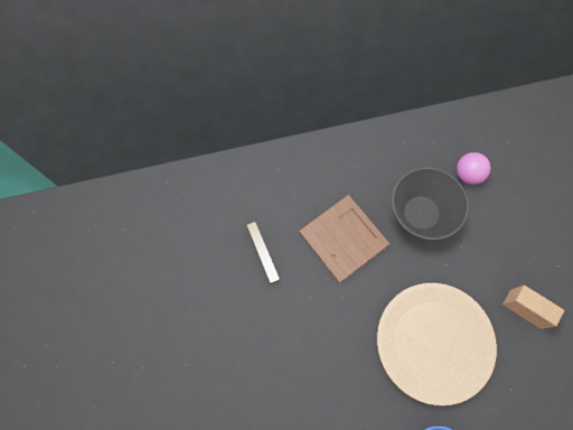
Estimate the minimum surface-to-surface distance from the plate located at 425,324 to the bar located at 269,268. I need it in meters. Around 0.14 m
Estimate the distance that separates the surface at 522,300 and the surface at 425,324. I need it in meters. Around 0.12 m
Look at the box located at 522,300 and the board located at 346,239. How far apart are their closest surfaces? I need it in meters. Around 0.16 m
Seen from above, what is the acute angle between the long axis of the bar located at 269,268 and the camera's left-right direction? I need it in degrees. Around 67°
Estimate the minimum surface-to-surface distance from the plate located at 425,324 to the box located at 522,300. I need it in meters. Around 0.03 m
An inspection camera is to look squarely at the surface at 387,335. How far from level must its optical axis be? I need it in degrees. Around 62°
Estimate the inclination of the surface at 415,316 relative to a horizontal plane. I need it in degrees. Around 0°
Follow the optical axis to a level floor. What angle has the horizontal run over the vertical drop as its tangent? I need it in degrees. Around 17°
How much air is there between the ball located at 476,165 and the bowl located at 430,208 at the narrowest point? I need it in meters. Around 0.03 m
